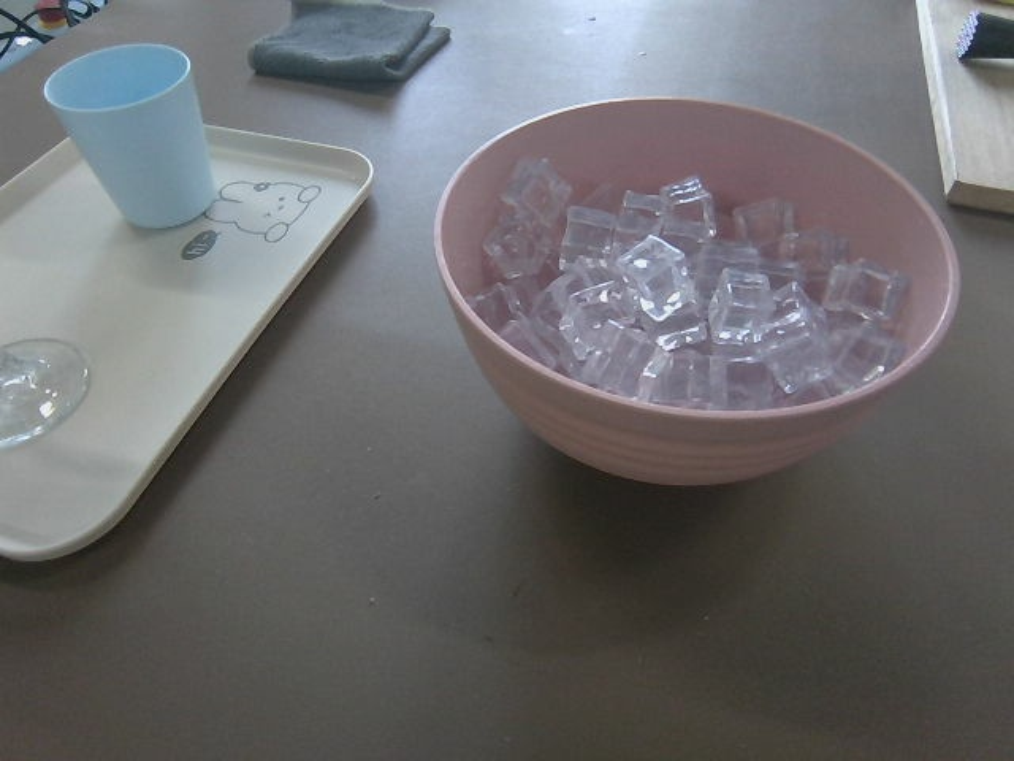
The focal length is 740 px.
quick check: the bowl at (x=639, y=143) or the ice at (x=864, y=289) closer to cam? Use a full sentence. Between the bowl at (x=639, y=143) and the ice at (x=864, y=289), the lens is nearest to the ice.
In this image, is the bowl at (x=639, y=143) narrower than 9.8 centimeters? (Y/N) N
How far is the bowl at (x=639, y=143) from the ice at (x=864, y=289), in centimeters? Use a full sentence. Measured in 3D, the distance from the bowl at (x=639, y=143) to the ice at (x=864, y=289) is 12.6 centimeters.
